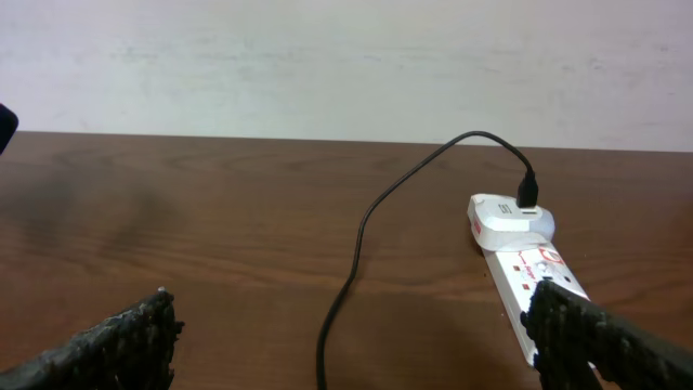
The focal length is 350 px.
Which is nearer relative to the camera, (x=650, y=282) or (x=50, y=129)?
(x=650, y=282)

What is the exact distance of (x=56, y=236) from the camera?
0.39 meters

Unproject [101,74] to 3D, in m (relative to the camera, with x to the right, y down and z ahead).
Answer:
(-0.410, -0.202, 0.589)

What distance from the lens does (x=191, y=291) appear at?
32.0 centimetres

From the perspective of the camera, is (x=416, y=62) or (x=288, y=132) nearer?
(x=416, y=62)

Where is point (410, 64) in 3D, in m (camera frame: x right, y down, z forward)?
(0.102, -0.194, 0.527)

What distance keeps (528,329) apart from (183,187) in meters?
0.47

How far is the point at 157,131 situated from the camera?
63.2cm

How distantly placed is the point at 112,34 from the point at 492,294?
0.65 m

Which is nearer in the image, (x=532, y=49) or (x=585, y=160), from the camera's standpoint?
(x=532, y=49)

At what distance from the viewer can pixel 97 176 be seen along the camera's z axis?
0.51m

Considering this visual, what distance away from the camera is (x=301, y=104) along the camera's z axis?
57.7 cm

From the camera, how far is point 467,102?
54.5 cm

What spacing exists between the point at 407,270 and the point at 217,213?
237 millimetres

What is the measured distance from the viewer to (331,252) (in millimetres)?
363

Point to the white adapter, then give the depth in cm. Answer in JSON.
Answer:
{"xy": [509, 217], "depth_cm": 32.1}

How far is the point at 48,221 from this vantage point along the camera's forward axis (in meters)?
0.42

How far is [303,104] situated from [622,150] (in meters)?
0.52
